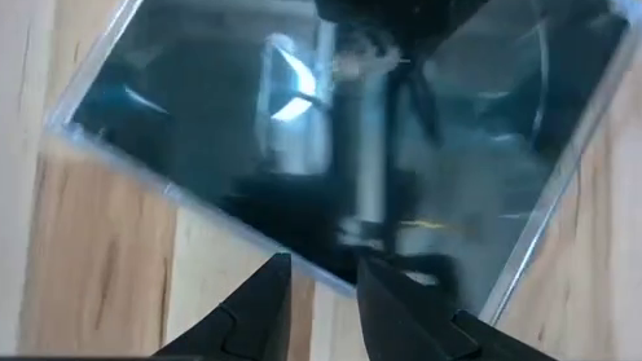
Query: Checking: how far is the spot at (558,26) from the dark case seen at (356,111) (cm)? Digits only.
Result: 7.1
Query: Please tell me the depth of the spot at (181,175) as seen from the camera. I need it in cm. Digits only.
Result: 12.0
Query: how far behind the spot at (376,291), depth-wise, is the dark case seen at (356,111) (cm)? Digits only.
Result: 4.1
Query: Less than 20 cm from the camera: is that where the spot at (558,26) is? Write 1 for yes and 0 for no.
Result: 1
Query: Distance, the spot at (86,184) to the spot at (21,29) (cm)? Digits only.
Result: 5.2
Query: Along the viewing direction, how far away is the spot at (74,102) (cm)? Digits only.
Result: 12.2
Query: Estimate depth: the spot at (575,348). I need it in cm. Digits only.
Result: 13.1
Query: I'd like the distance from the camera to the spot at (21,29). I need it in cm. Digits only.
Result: 12.4
